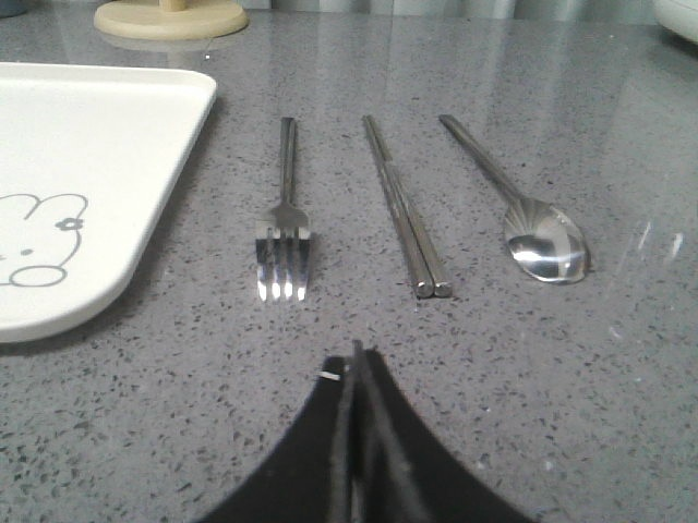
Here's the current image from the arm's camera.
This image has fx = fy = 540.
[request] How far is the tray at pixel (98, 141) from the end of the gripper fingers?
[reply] 0.263 m
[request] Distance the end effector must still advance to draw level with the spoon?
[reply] 0.134 m
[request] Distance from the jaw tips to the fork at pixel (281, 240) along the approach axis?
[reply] 0.110 m
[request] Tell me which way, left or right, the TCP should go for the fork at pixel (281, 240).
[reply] left
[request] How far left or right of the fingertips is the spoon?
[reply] 0.088 m right
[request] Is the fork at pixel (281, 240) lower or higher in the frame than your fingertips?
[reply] higher
